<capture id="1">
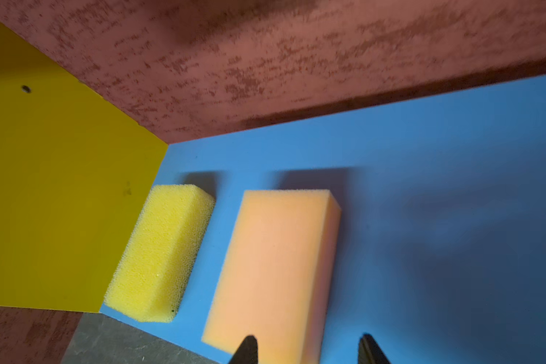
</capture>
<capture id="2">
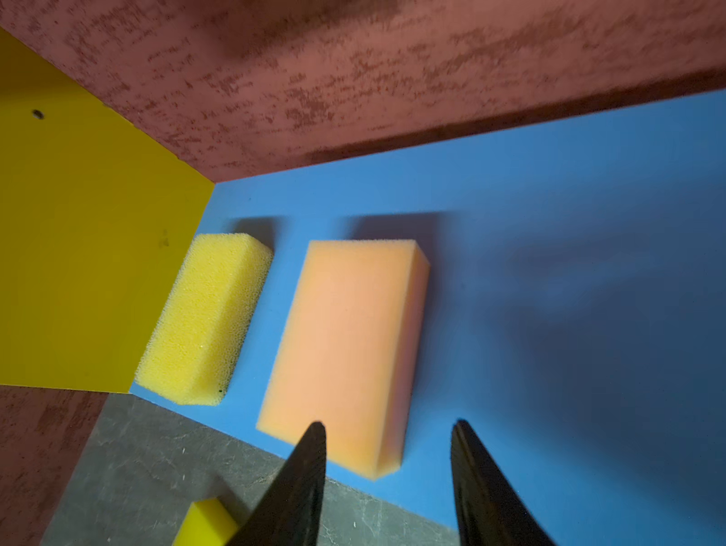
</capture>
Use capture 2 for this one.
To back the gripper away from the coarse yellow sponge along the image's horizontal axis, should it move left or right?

right

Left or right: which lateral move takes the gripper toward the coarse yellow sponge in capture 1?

left

